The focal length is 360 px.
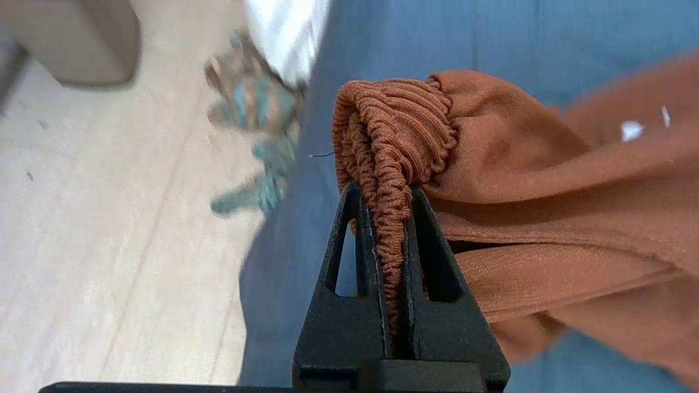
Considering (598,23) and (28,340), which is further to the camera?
(28,340)

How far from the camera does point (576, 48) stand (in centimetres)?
34.8

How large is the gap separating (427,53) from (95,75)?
0.84 meters

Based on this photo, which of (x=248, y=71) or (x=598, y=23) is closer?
(x=598, y=23)

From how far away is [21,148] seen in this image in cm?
78.2

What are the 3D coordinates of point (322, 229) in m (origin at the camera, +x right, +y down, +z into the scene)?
(-0.020, 0.020, 0.265)

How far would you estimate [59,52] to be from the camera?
2.482 ft

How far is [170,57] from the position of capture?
2.986ft

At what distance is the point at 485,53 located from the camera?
34.1cm

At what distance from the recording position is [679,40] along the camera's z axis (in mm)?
366

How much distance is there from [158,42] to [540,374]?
106.2 cm

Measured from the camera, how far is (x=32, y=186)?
764 millimetres

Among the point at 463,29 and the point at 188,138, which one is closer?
the point at 463,29

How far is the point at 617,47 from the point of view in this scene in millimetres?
355

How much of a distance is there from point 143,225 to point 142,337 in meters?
0.24

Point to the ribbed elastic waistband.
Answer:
(393, 131)

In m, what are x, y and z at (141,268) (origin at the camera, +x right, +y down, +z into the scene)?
(-0.446, 0.143, 0.761)

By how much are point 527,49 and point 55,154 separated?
37.22 inches
